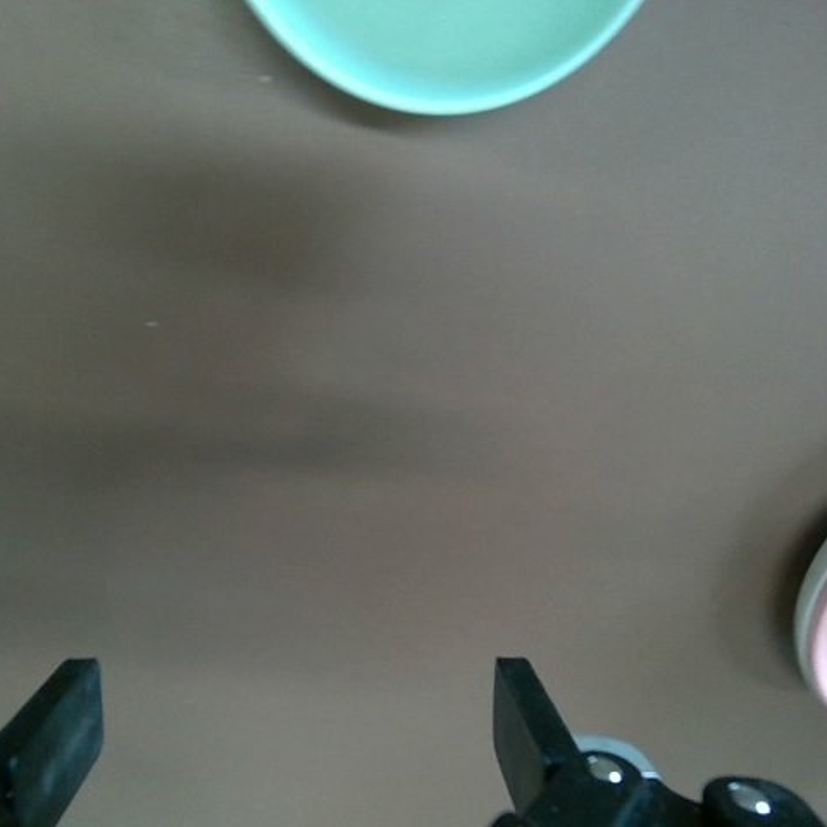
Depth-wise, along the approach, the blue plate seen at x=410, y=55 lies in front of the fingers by 8.4 centimeters.
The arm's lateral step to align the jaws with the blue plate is 3.4 centimeters right.
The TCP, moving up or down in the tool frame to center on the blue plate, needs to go 18.3 centimeters up.
